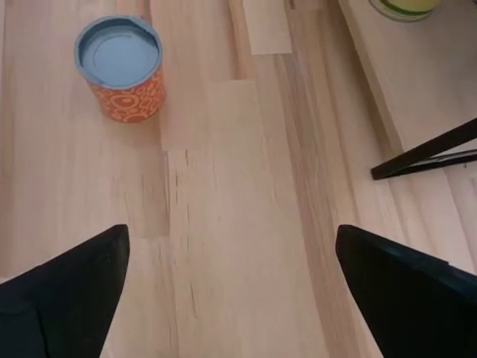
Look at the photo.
The camera's distance to the can at <117, 44> comes out to 9.8 in.
The lateral offset of the can at <117, 44> from the gripper fingertips is 3.2 in to the left.
Measured in the wrist cam image, the can at <117, 44>'s vertical distance from the end effector's aim line is 2.7 in up.
